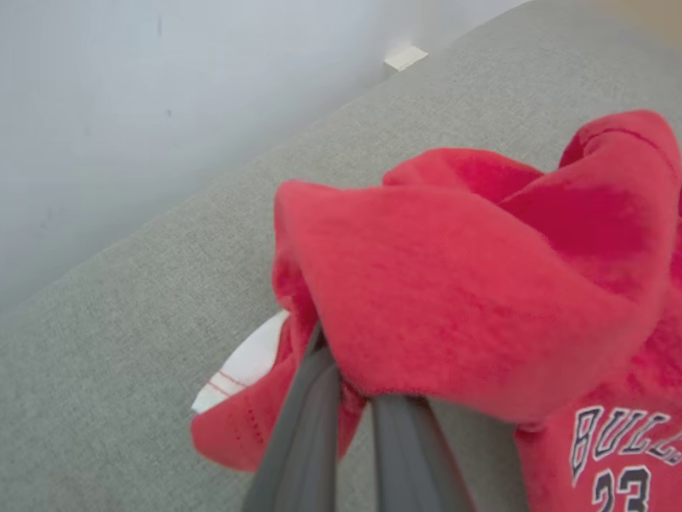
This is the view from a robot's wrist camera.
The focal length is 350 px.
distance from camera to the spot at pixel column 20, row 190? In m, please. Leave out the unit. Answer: 0.373
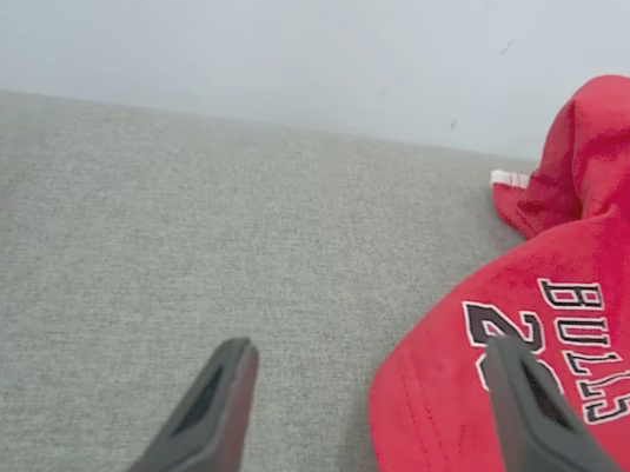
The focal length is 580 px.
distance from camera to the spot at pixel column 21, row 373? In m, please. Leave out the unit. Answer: 0.184
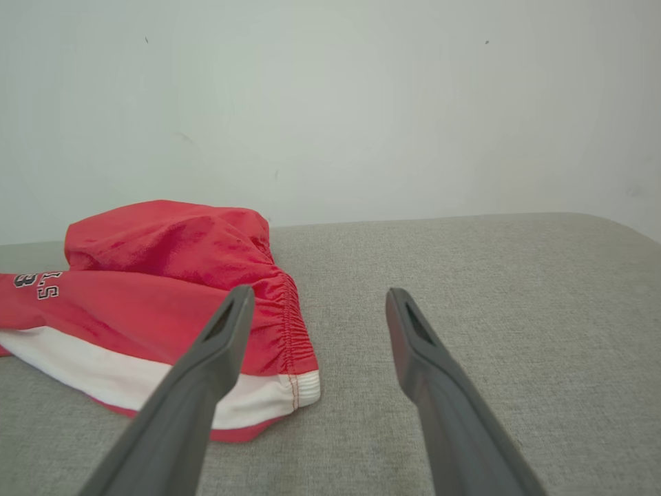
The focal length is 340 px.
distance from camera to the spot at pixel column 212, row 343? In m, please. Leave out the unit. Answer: 0.081
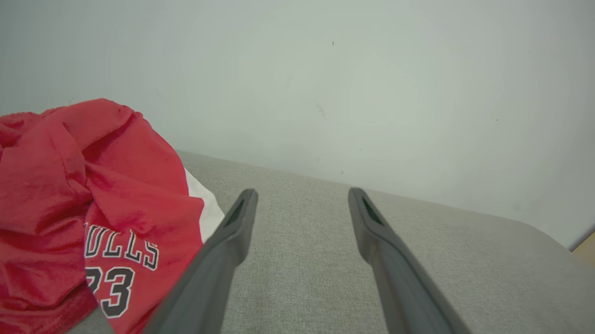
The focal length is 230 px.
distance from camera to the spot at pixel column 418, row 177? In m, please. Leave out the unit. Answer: 0.770
